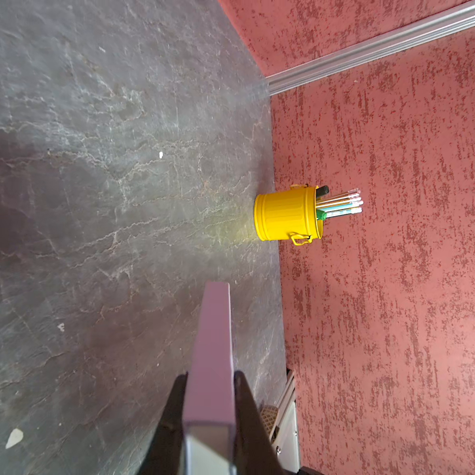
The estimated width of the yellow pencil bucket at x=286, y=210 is 114 mm.
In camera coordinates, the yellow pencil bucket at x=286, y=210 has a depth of 501 mm.
